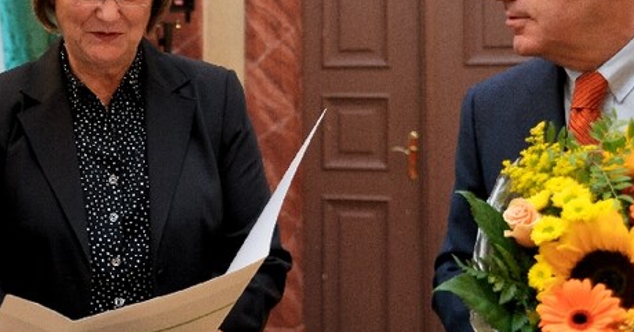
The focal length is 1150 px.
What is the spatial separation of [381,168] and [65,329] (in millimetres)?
5151

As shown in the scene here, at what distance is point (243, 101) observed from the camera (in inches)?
79.3

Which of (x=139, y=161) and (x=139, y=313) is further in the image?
(x=139, y=161)

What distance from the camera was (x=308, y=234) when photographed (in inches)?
254

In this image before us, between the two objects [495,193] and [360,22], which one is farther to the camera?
[360,22]

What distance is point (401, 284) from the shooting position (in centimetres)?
635

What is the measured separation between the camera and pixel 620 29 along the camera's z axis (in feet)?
5.69

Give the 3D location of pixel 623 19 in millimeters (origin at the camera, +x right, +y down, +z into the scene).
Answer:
(444, -212, 1737)

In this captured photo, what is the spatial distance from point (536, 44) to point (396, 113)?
15.1ft

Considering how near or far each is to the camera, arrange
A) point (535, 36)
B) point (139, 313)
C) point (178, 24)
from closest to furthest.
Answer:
point (139, 313)
point (535, 36)
point (178, 24)

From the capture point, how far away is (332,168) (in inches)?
253

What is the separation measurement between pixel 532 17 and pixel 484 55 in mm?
4508

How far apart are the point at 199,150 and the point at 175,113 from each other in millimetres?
72

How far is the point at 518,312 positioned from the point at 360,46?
521cm

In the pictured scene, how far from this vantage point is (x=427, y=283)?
20.5 feet

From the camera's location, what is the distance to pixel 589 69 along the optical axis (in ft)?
5.74

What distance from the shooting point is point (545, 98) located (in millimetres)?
1770

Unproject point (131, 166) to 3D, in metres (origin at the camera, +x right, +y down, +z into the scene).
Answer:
(-0.30, 0.00, 1.84)

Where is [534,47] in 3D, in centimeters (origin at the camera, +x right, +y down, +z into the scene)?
(31, -17, 172)

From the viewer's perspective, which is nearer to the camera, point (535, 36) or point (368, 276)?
point (535, 36)

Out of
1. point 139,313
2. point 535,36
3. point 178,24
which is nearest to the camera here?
point 139,313

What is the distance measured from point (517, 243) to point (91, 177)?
808 millimetres

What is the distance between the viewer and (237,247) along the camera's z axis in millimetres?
1880
